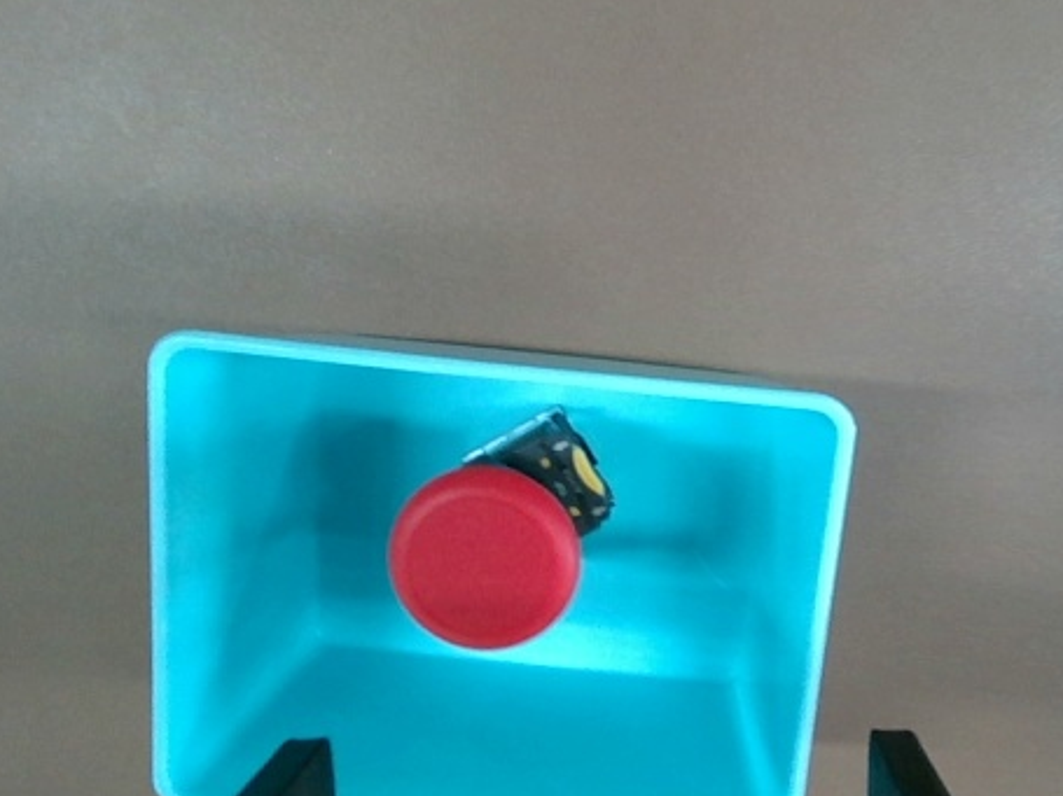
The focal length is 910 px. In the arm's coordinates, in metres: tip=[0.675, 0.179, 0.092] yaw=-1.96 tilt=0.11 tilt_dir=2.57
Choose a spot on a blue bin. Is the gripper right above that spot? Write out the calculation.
Blue bin: pixel (643, 729)
Spot straight below the gripper: (636, 550)
Error right in the image ≈ 0.002 m
Error up in the image ≈ -0.046 m
Image right, in the arm's axes = (cos(yaw), sin(yaw)) = (cos(-1.96), sin(-1.96)) = (-0.379, -0.925)
Image up, in the arm's axes = (-sin(yaw), cos(yaw)) = (0.925, -0.379)
Move = error right * image right + error up * image up = 0.002 * (-0.379, -0.925) + (-0.046) * (0.925, -0.379) = (-0.043, 0.016) m
Target = tip + move = (0.675, 0.179) + (-0.043, 0.016) = (0.632, 0.195) m
Distance to move = sqrt((-0.043)^2 + 0.016^2) = 0.046 m
Lined up (within 0.02 m)? 0.046 >= 0.02, so no
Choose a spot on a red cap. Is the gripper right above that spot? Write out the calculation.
Red cap: pixel (482, 554)
Spot straight below the gripper: (636, 550)
Error right in the image ≈ -0.028 m
Error up in the image ≈ 0.026 m
Image right, in the arm's axes = (cos(yaw), sin(yaw)) = (cos(-1.96), sin(-1.96)) = (-0.379, -0.925)
Image up, in the arm's axes = (-sin(yaw), cos(yaw)) = (0.925, -0.379)
Move = error right * image right + error up * image up = -0.028 * (-0.379, -0.925) + 0.026 * (0.925, -0.379) = (0.035, 0.016) m
Target = tip + move = (0.675, 0.179) + (0.035, 0.016) = (0.710, 0.195) m
Distance to move = sqrt(0.035^2 + 0.016^2) = 0.038 m
Lined up (within 0.02 m)? 0.038 >= 0.02, so no
